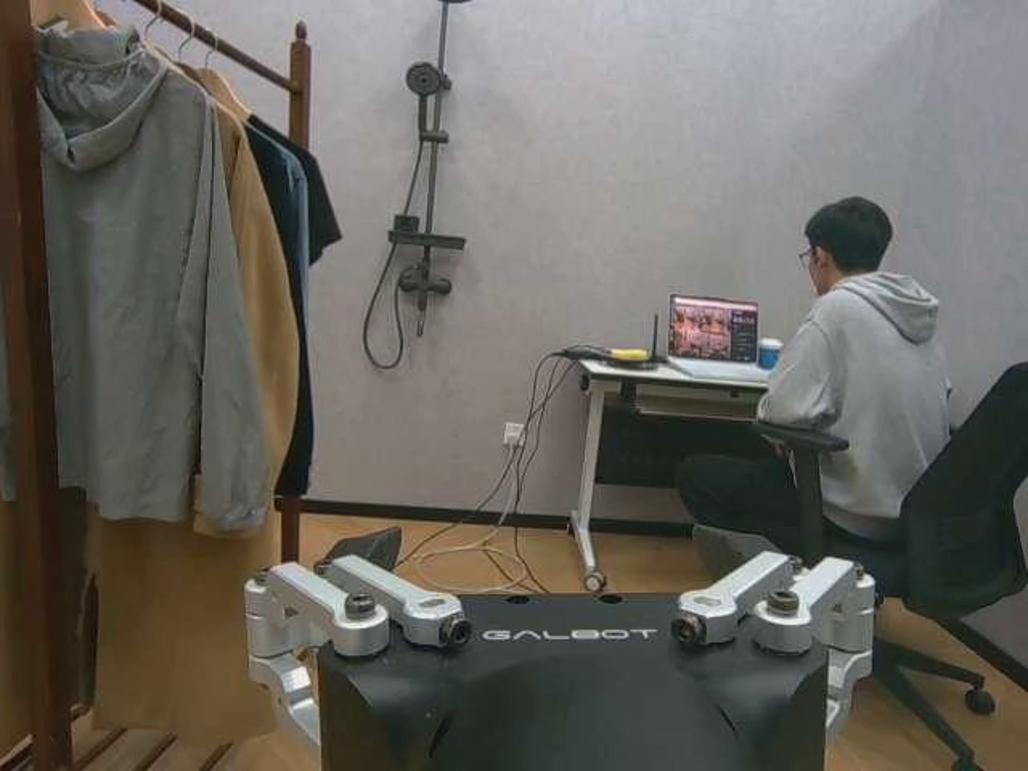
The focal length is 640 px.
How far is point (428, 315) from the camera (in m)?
2.434
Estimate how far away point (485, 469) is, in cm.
256.1
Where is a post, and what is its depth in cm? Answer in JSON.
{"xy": [23, 236], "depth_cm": 76.9}
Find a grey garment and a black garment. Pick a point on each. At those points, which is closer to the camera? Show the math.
Grey garment: at (155, 376), depth ≈ 86.9 cm
Black garment: at (326, 232), depth ≈ 122.8 cm
Comparison: 86.9 < 122.8
Answer: grey garment
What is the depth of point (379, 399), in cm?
248.4
